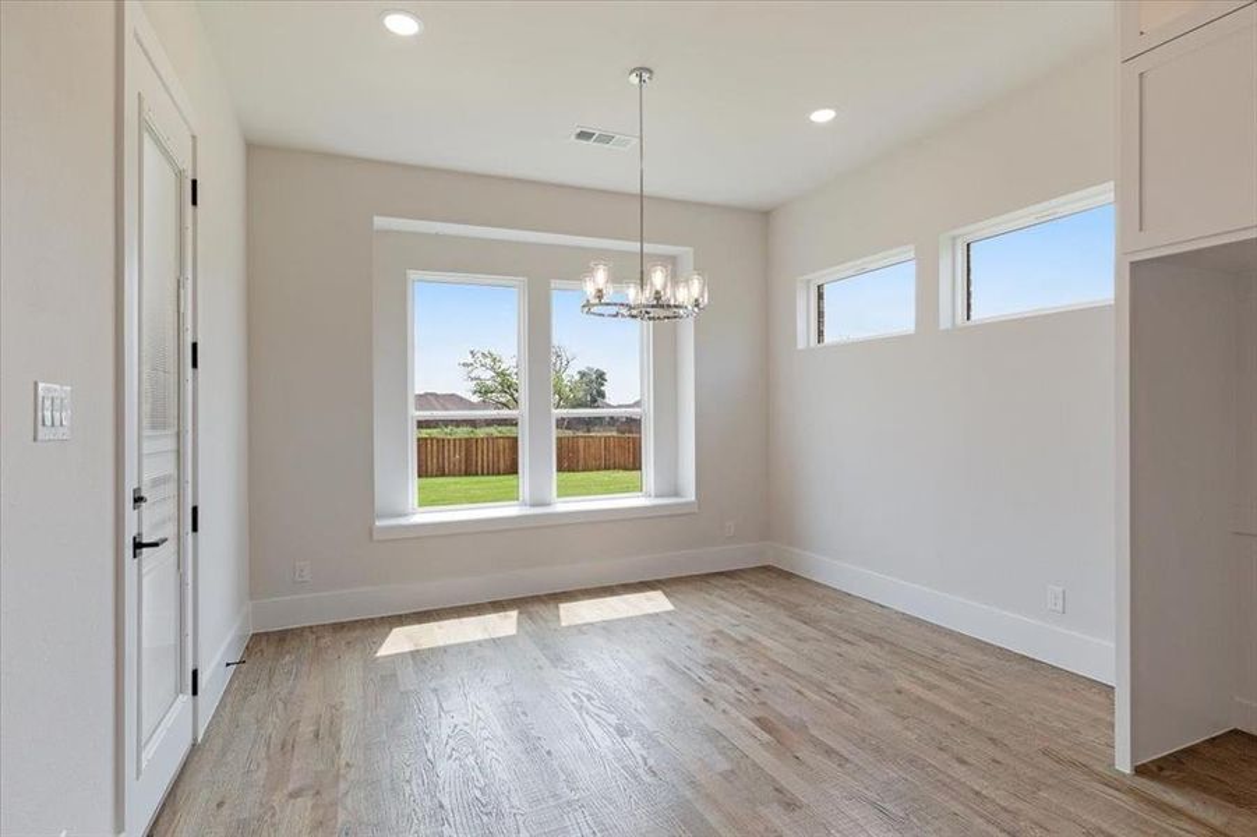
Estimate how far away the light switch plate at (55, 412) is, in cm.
146.4
